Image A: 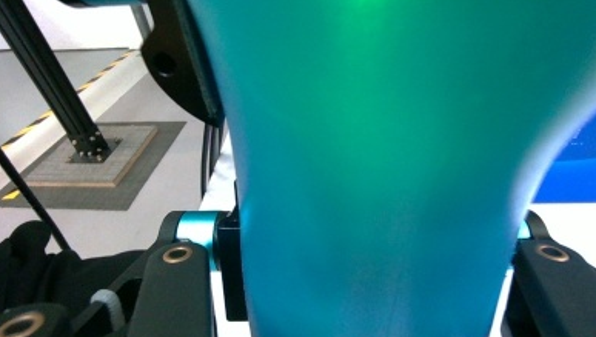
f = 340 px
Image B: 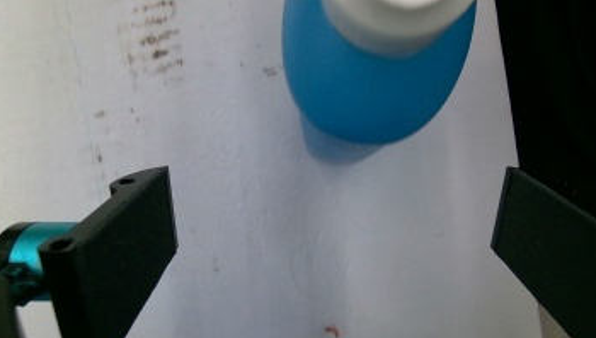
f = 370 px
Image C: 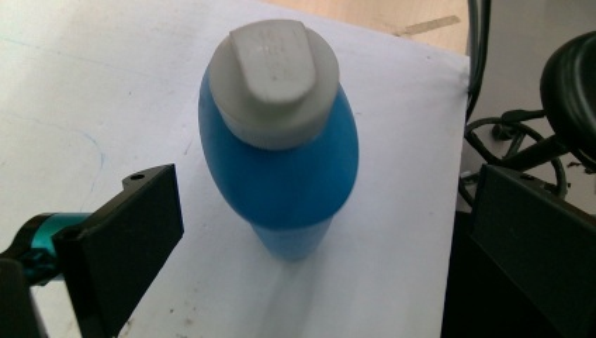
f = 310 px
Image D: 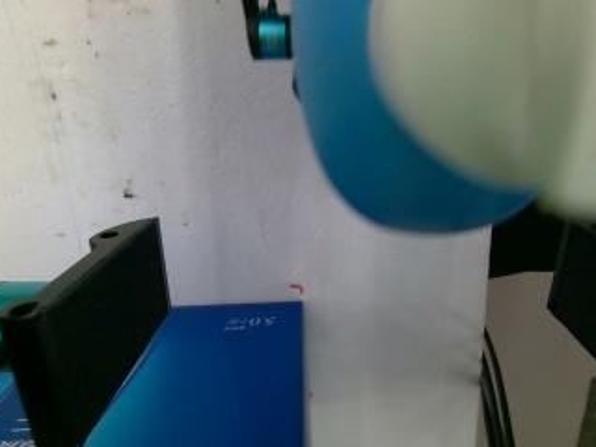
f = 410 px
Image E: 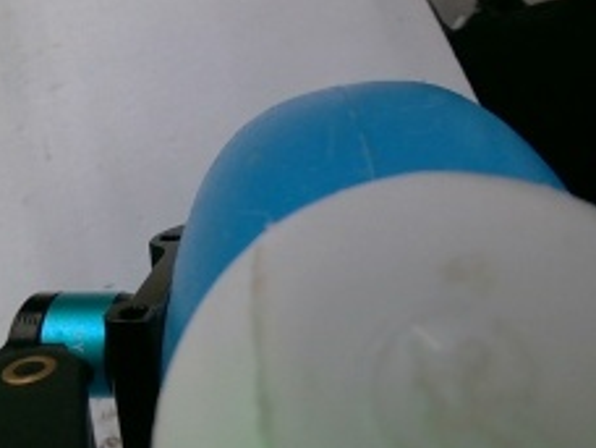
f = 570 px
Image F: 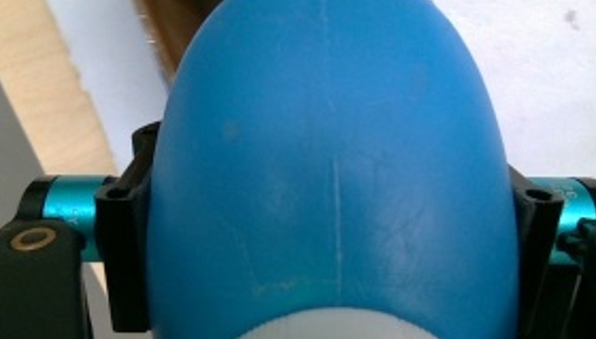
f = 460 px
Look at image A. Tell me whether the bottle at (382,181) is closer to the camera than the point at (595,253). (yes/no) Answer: yes
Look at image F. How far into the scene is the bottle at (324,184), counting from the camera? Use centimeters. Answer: 7.0 centimeters
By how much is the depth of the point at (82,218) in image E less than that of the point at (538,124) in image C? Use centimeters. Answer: 70.3 centimeters
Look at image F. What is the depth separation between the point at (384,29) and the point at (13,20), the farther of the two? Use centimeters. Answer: 29.1 centimeters
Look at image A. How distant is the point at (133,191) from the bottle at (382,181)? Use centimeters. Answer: 164.7 centimeters
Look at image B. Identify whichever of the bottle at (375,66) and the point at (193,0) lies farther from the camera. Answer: the point at (193,0)
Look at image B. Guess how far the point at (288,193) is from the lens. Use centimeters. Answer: 25.7 centimeters
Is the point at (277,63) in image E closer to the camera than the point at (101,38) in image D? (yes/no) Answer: no
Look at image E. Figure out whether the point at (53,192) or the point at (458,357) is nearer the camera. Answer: the point at (458,357)
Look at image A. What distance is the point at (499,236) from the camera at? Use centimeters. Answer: 5.5 centimeters
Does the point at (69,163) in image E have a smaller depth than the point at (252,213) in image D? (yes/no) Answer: no
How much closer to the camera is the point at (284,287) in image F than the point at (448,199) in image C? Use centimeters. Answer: 20.7 centimeters
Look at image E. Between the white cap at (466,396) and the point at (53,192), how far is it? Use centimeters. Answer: 31.0 centimeters
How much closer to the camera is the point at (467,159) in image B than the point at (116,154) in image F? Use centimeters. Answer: 15.6 centimeters
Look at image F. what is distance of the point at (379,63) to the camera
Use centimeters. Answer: 7.7 centimeters
